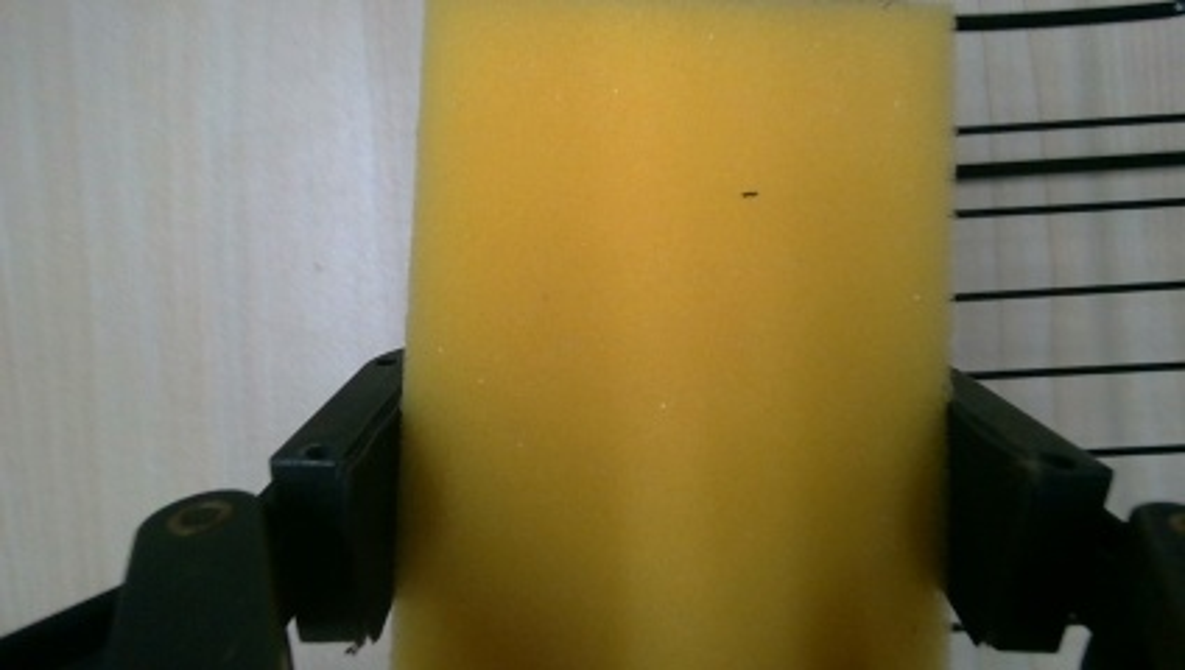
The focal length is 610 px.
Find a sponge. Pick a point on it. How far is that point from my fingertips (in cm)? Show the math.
Where the fingertips would meet: at (639, 370), depth ≈ 11.2 cm
Sponge: at (677, 336), depth ≈ 6.3 cm
Ahead = object depth - fingertip depth = 6.3 - 11.2 = -4.9 cm
Right of the fingertips ≈ 0.0 cm
Down from the fingertips ≈ -0.6 cm
Distance = √(ahead² + right² + down²) = √((-4.9)² + 0.0² + (-0.6)²) = 4.9 cm
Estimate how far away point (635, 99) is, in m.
0.065
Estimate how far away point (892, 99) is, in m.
0.065
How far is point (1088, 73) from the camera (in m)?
0.164
